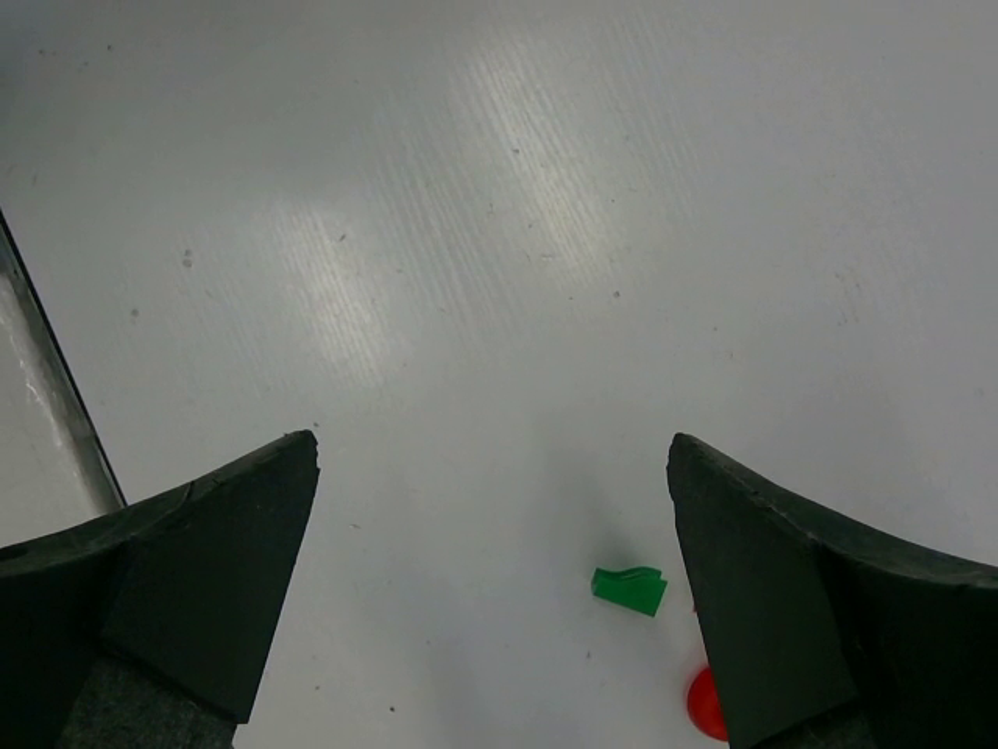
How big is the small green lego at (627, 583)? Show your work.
Physical size ≈ 3.4 cm
Edges: (594, 571), (662, 596)
Size in pixels = √((662 − 594)² + (596 − 571)²) = 72 px
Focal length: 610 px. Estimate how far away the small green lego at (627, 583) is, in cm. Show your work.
Depth = focal length × physical size ÷ size in pixels = 610 × 3.4 ÷ 72 = 28.8 cm
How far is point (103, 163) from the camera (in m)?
0.32
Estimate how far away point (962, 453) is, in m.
0.30
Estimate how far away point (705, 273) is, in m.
0.30
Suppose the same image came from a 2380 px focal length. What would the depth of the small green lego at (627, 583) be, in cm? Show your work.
Depth = focal length × physical size ÷ size in pixels = 2380 × 3.4 ÷ 72 = 112.4 cm
